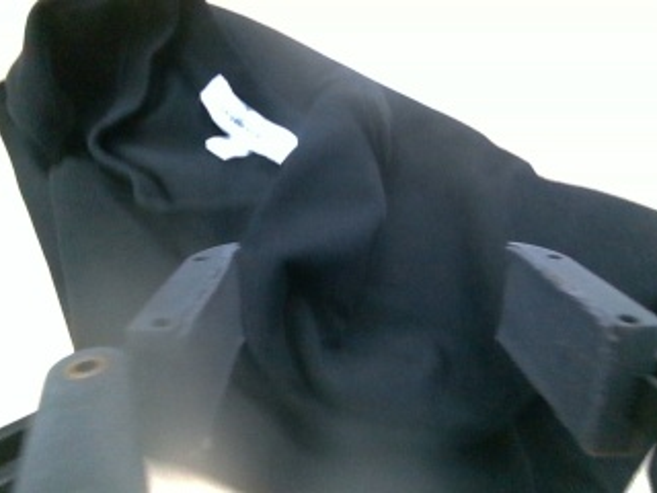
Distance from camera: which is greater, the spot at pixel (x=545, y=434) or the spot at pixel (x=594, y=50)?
the spot at pixel (x=594, y=50)
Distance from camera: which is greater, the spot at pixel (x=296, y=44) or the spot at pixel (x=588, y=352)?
the spot at pixel (x=296, y=44)
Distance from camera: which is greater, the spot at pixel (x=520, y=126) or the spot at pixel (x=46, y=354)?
the spot at pixel (x=520, y=126)
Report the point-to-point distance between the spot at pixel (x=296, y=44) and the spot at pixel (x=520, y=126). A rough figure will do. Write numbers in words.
one hundred eleven millimetres
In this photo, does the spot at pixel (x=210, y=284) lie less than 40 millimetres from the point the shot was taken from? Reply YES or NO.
NO
